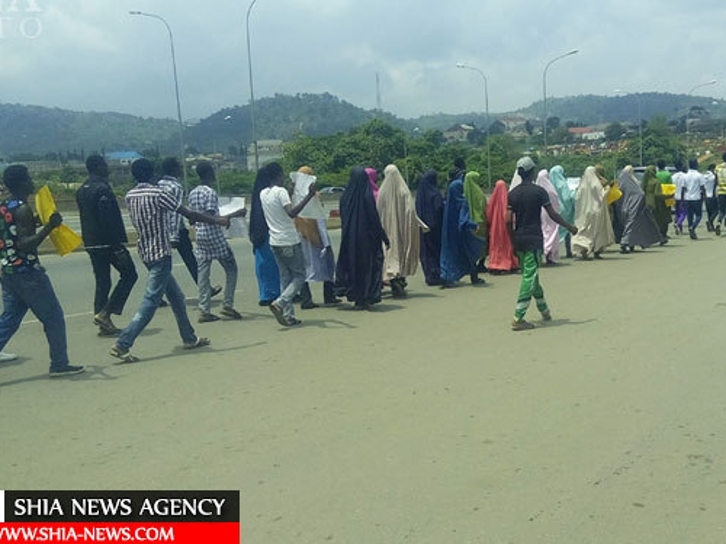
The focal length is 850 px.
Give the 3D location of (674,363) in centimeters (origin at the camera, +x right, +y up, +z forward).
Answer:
(238, -70, 655)

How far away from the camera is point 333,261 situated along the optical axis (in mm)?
10451

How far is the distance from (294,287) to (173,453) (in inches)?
168

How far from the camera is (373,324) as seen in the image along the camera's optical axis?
9024 mm

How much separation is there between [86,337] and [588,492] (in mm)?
6211

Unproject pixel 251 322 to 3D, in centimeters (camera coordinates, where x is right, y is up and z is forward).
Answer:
(-122, -56, 938)

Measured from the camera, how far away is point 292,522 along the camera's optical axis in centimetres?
379

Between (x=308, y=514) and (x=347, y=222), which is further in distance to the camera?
(x=347, y=222)

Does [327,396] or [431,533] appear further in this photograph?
[327,396]

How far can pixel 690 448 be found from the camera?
15.0ft

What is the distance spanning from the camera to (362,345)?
7.81 metres

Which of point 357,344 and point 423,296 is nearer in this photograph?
point 357,344

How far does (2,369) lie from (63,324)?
35.3 inches

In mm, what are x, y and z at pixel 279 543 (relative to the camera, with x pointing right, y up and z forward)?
(-351, -1141, 3588)

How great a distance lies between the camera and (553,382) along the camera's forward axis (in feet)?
20.1

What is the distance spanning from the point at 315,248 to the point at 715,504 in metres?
6.91

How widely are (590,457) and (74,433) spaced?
308 centimetres

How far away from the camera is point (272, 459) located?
4.64m

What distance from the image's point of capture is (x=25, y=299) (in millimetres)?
6600

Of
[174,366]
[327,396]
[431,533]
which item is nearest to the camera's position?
[431,533]

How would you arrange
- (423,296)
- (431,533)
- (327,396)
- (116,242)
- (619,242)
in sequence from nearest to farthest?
1. (431,533)
2. (327,396)
3. (116,242)
4. (423,296)
5. (619,242)

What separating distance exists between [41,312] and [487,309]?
4.98 meters

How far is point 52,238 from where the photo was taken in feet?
22.4
